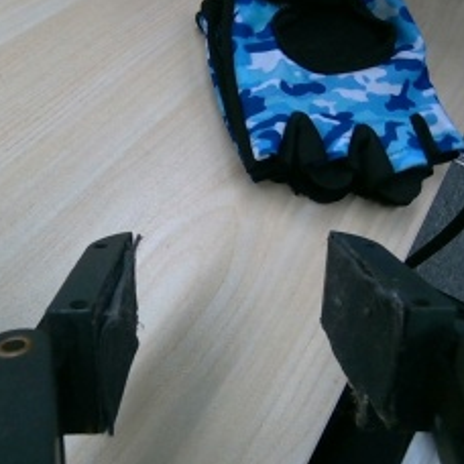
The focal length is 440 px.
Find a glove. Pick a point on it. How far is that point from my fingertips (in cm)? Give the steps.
Where the fingertips would meet: pixel (235, 263), depth: about 11.4 cm
Glove: pixel (336, 82), depth: about 17.5 cm
Ahead = object depth - fingertip depth = 17.5 - 11.4 = 6.1 cm
Right of the fingertips: about 4.6 cm
Down from the fingertips: about -6.8 cm
Straight-line distance = sqrt(ahead^2 + right^2 + down^2) = sqrt(6.1^2 + 4.6^2 + (-6.8)^2) = 10.2 cm
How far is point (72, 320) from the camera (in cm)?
6.9
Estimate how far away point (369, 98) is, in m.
0.17
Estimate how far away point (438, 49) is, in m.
0.24
